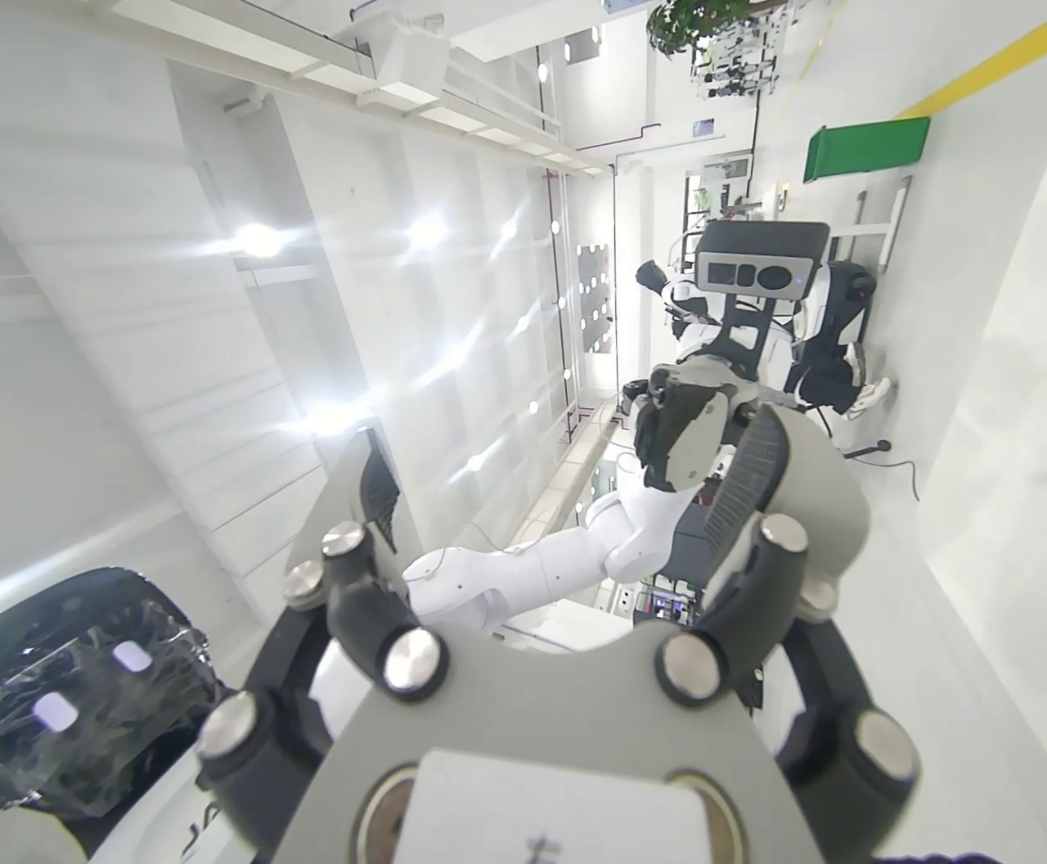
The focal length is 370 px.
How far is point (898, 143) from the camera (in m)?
1.825
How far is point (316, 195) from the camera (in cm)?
470.4
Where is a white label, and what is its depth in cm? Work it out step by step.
Position in the image: (474, 808)
Endpoints: (409, 807), (703, 807)
Apparent span = 703 - 409 = 294 px
Real span: about 3.6 cm
Depth = focal length * real span / apparent span = 370 * 3.6 / 294 = 4.5 cm
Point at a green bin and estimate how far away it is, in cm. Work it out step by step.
Position in the image: (892, 142)
Endpoints: (862, 124), (870, 170)
Apparent span = sqrt((870 - 862)^2 + (170 - 124)^2) = 47 px
Real span: about 22.5 cm
Depth = focal length * real span / apparent span = 370 * 22.5 / 47 = 177.1 cm
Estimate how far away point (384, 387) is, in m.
5.519
